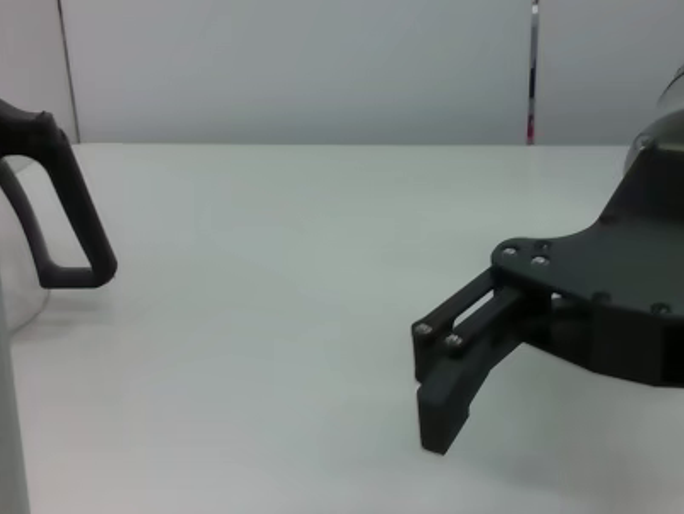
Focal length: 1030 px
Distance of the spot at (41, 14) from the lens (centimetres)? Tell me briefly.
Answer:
Seen from the camera, the spot at (41, 14) lies at a depth of 85.6cm.
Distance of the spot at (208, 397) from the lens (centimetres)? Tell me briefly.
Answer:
Seen from the camera, the spot at (208, 397) lies at a depth of 46.2cm.
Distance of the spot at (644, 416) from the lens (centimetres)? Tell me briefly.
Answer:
Seen from the camera, the spot at (644, 416) lies at a depth of 43.4cm.
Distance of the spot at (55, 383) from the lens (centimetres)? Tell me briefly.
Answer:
Seen from the camera, the spot at (55, 383) lies at a depth of 48.1cm.
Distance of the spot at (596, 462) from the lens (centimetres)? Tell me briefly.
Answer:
Seen from the camera, the spot at (596, 462) lies at a depth of 40.4cm.
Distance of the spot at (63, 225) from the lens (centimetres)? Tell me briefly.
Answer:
Seen from the camera, the spot at (63, 225) lies at a depth of 66.8cm.
